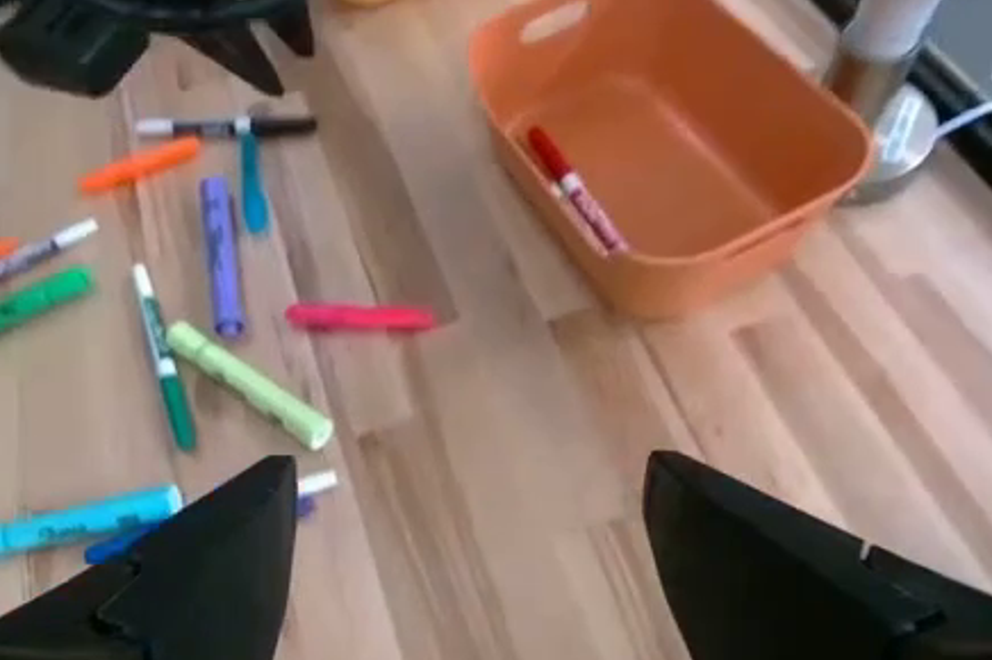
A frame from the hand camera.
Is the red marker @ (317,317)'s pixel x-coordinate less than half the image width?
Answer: yes
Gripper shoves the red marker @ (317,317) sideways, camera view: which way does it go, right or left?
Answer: left
